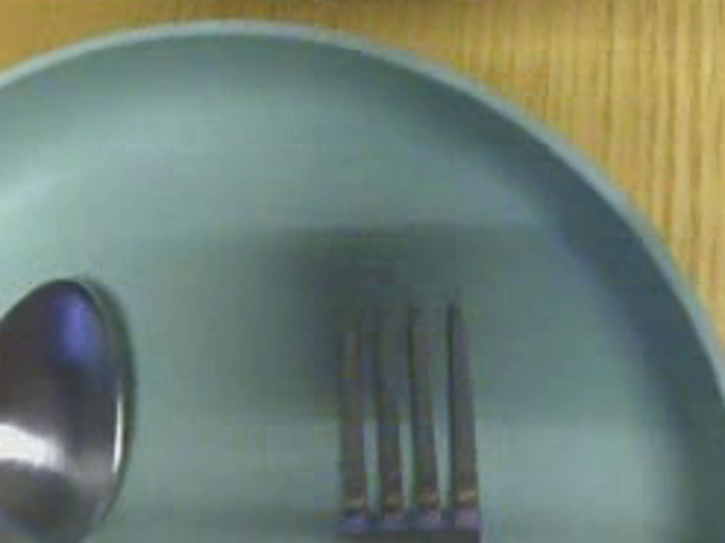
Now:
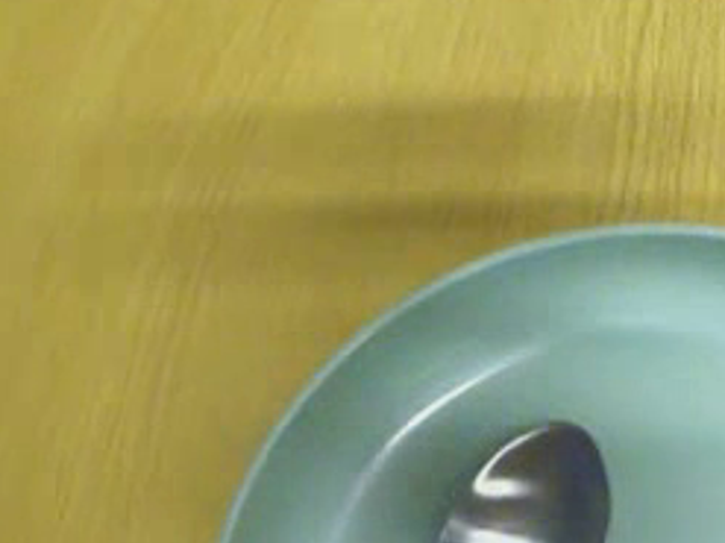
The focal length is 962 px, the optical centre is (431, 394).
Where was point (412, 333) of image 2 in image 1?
out of view
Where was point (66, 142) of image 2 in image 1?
out of view
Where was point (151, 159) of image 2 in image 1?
out of view
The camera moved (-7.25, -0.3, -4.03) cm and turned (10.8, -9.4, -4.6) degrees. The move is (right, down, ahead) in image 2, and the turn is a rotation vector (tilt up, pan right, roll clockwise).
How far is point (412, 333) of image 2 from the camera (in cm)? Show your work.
Same point in image 1: out of view, so can't triangulate
Depth: about 23.6 cm
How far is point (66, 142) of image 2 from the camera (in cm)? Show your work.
Same point in image 1: out of view, so can't triangulate
Depth: about 33.2 cm
